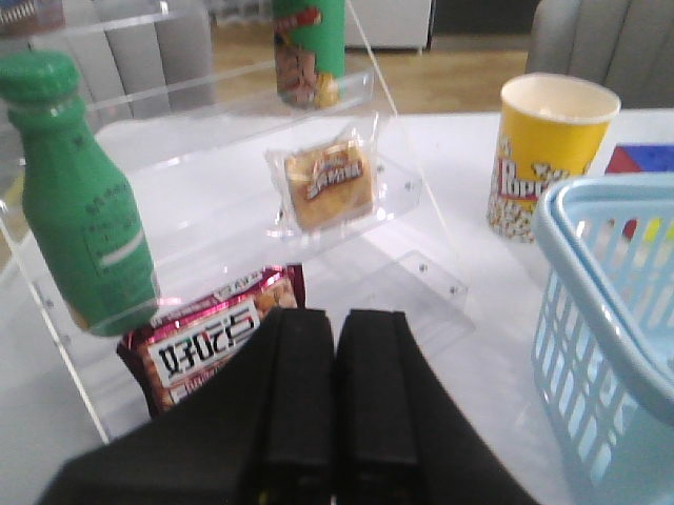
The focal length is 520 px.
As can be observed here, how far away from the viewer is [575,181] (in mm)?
401

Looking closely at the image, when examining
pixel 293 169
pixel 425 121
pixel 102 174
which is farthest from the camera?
pixel 425 121

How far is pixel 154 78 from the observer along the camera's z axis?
1.596 metres

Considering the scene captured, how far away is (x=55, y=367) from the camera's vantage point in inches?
19.24

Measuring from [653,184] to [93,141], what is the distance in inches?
15.95

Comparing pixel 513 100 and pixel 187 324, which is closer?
pixel 187 324

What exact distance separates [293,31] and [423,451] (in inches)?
16.80

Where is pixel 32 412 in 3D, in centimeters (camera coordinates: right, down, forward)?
(-26.6, 16.0, 45.2)

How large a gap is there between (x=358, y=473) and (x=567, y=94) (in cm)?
60.1

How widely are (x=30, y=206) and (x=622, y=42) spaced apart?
5.492ft

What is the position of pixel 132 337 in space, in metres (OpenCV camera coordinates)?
(-0.144, 0.076, 0.364)

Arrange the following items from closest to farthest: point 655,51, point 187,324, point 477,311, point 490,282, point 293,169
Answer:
point 187,324 → point 293,169 → point 477,311 → point 490,282 → point 655,51

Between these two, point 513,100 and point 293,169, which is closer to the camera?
point 293,169

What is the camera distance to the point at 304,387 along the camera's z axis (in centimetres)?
8.7

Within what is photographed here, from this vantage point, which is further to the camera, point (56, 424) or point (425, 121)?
point (425, 121)

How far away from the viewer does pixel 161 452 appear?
0.220 feet

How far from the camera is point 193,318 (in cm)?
36.9

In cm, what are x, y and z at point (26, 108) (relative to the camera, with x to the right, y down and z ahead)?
(-17.0, -6.6, 28.4)

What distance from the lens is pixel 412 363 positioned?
9.5 centimetres

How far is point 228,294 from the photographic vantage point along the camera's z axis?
0.392 m

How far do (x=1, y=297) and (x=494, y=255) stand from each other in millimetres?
554

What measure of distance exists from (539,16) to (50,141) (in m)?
1.544

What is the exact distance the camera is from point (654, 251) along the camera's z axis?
437mm
